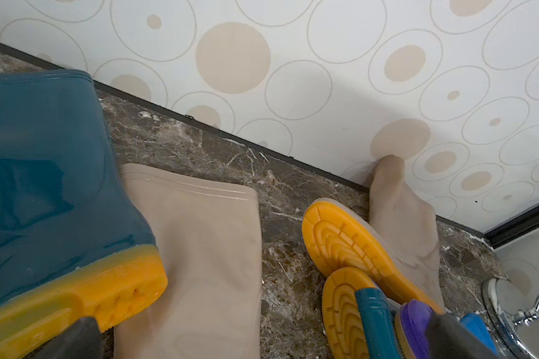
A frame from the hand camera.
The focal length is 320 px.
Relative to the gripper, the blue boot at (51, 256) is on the left.
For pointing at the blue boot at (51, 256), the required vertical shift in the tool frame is down.
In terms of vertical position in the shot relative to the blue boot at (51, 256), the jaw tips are further down.
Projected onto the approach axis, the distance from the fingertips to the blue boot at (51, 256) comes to 10.8 cm.
